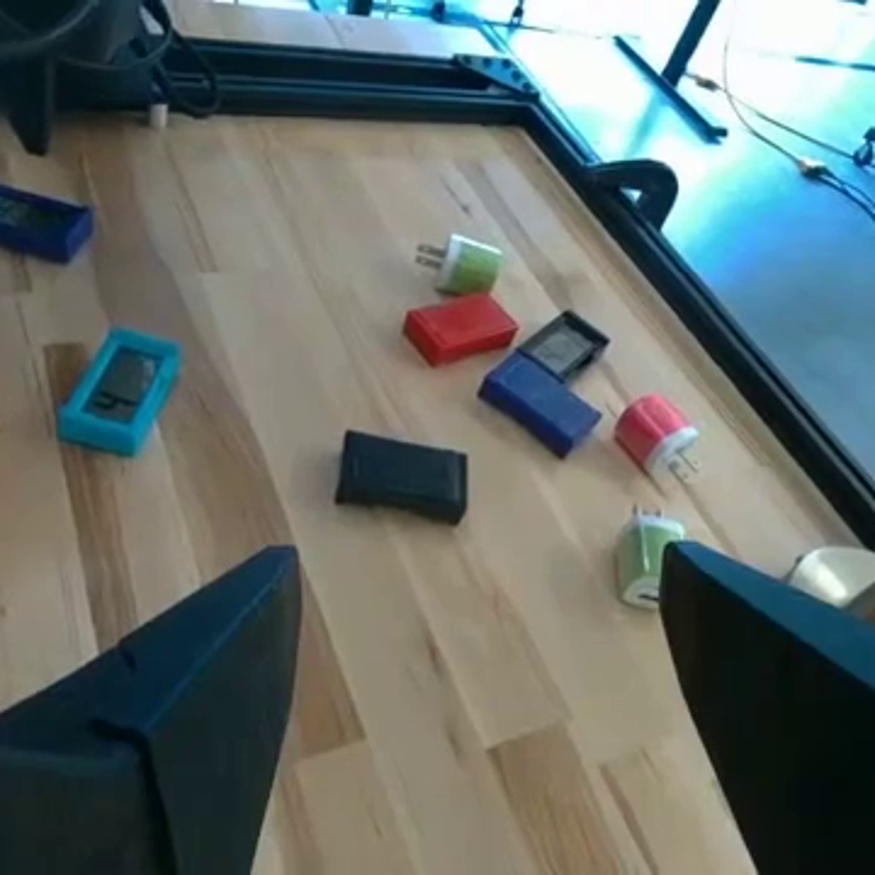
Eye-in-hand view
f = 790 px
(1) How far does the arm still need to advance before the fingertips are even with the small blue block at (528,392), in centimetres?
Solution: About 32.1 cm
(2) Which way is the small blue block at (528,392), left or right of the gripper jaws?
Solution: Right
